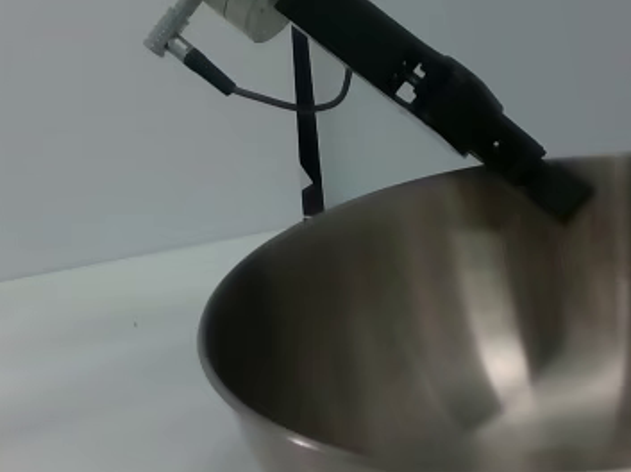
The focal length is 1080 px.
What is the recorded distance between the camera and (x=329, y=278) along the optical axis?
0.429 meters

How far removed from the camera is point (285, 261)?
0.419 metres

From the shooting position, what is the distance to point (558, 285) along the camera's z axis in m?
0.435

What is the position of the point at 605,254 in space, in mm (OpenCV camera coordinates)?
(113, 7, 429)

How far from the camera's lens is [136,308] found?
2.481 ft

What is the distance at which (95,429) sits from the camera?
52.4 centimetres

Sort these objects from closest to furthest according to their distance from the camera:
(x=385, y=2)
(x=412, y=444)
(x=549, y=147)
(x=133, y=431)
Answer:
1. (x=412, y=444)
2. (x=133, y=431)
3. (x=549, y=147)
4. (x=385, y=2)

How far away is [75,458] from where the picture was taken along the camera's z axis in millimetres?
489

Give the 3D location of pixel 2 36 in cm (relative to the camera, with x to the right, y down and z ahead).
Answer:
(-24.5, -15.6, 83.8)

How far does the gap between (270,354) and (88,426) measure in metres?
0.173

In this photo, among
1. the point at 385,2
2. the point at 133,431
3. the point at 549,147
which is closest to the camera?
the point at 133,431

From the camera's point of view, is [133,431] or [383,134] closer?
[133,431]

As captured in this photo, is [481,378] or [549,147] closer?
[481,378]

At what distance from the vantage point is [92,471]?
473 millimetres

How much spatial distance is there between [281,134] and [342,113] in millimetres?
60

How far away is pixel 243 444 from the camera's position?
492mm

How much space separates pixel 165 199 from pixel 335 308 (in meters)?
0.538

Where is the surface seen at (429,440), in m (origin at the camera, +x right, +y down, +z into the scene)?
(0.043, 0.078, 0.417)

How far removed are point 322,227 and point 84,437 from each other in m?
0.169

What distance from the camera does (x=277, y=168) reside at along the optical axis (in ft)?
3.284

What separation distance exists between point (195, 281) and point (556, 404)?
445 millimetres

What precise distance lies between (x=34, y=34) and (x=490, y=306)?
0.539 m

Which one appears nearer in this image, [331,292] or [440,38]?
[331,292]
